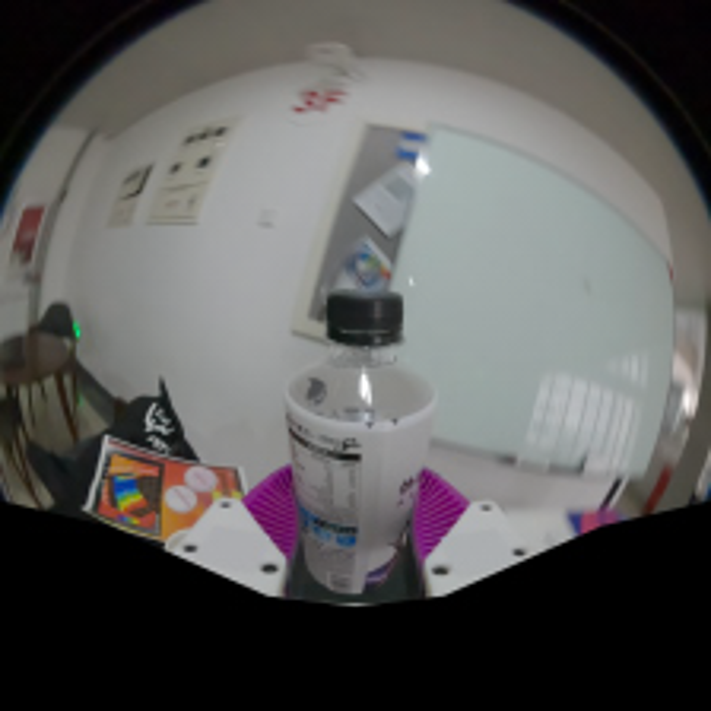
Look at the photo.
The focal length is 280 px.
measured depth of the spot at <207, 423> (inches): 49
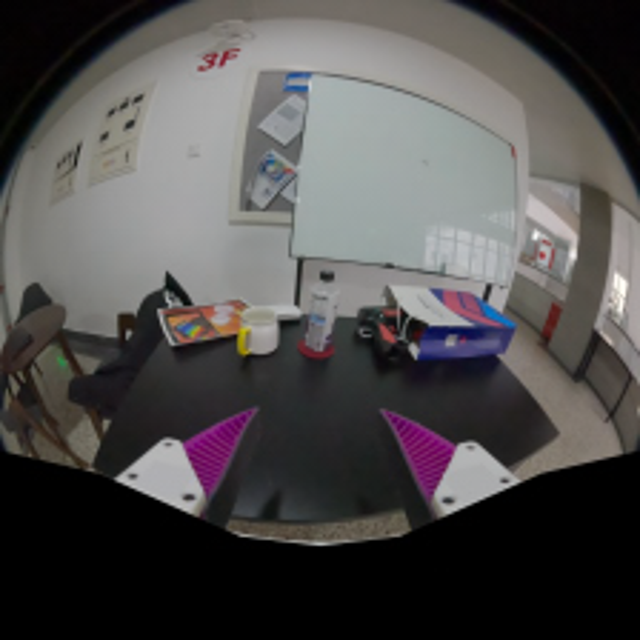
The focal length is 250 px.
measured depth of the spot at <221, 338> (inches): 24
